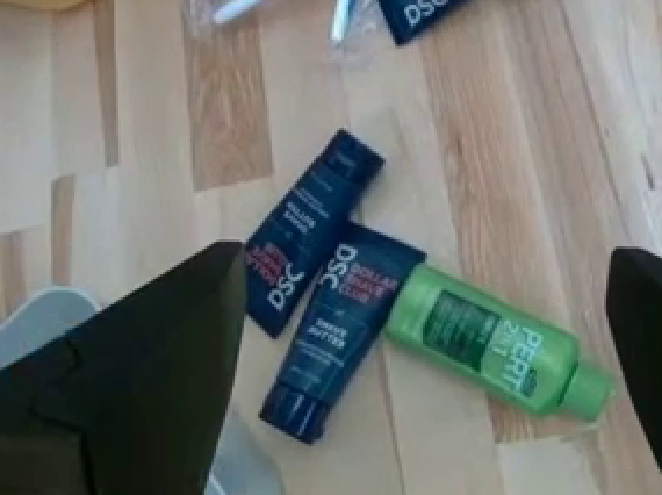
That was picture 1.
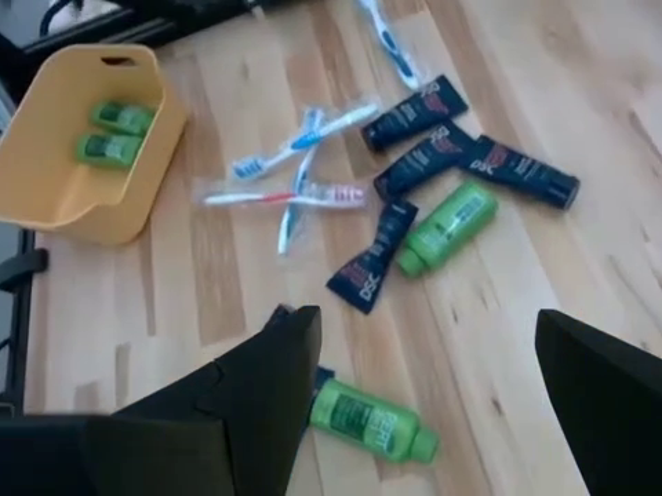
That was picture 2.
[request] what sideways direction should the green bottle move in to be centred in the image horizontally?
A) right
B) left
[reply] B
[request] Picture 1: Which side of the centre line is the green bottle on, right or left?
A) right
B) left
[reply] A
